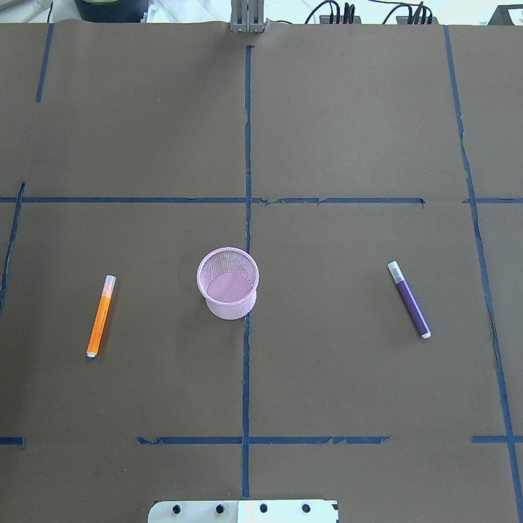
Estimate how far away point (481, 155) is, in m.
0.933
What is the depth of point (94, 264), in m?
0.856
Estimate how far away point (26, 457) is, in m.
0.742
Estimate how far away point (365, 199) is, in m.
0.899
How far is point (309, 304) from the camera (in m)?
0.830
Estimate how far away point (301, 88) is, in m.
0.984
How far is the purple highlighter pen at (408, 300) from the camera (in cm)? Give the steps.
Edge pixels: (390, 261), (426, 338)
Physical span: about 13.6 cm
Span in the image = sqrt((426 - 390)^2 + (338 - 261)^2) = 85 px
Focal length: about 510 px
Depth = focal length * physical span / span in the image = 510 * 13.6 / 85 = 81.6 cm
